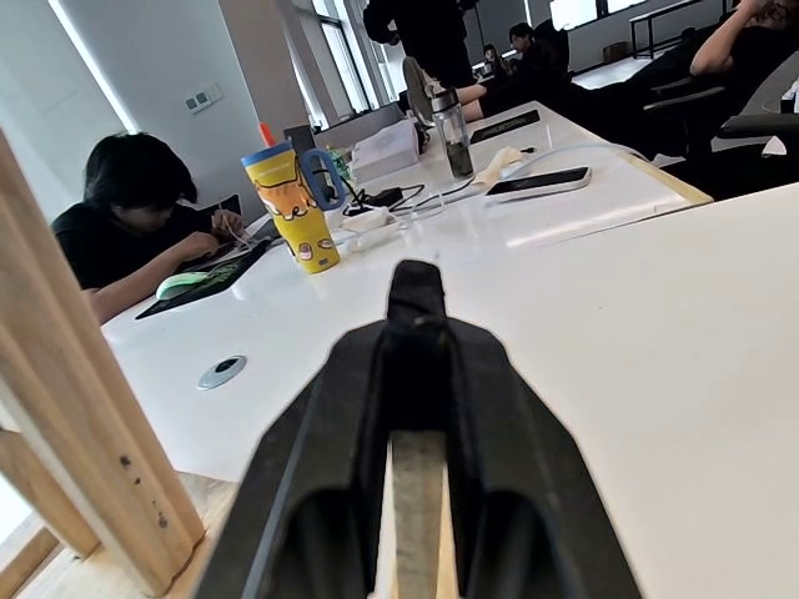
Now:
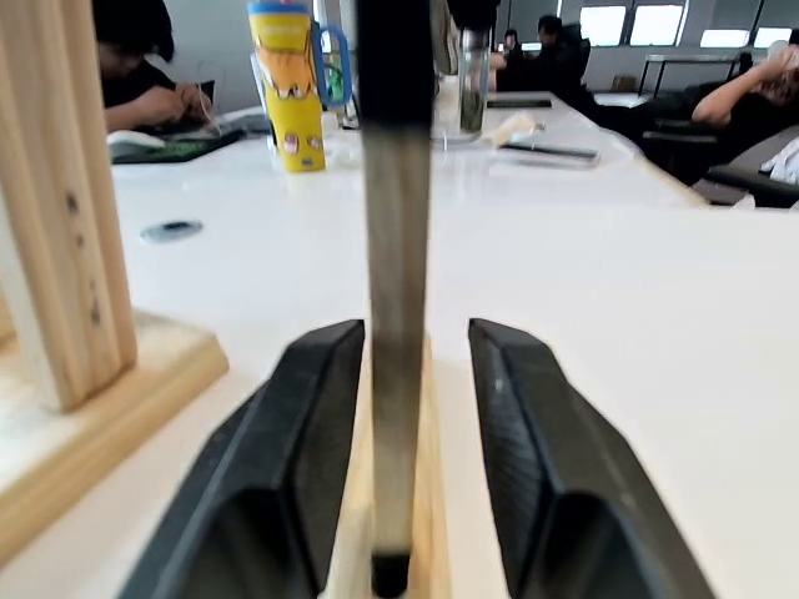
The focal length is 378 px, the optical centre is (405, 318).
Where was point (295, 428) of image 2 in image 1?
on the gripper
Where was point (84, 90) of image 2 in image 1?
[113, 381]
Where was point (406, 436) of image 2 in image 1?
moved
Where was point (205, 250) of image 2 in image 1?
[250, 385]
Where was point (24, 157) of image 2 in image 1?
[84, 448]
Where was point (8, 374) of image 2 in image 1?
[116, 567]
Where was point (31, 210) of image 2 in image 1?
[99, 477]
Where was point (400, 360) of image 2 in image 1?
moved
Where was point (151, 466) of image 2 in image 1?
out of view
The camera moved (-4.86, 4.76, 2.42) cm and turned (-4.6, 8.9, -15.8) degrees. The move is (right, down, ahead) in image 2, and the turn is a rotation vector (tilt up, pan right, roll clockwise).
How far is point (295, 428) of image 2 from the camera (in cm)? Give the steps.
In image 1: it moves with the camera, so can't triangulate
Depth: about 6.0 cm
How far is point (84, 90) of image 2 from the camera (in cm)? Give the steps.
In image 1: (113, 381)
Lens distortion: small
Corrected for the turn = (113, 381) rotated by (4.6, -8.9, 15.8) degrees = (4, 255)
Parallax in y = 255 - 90 = 165 px
Pixels from centre = 255 - 318 = -63 px
Depth = (focal length * move down - pixels from centre * move ahead) / parallax = (378 * 4.76 - (-63) * 2.42) / 165 = (1799.28 - (-152.46)) / 165 = 1951.74 / 165 = 11.8 cm
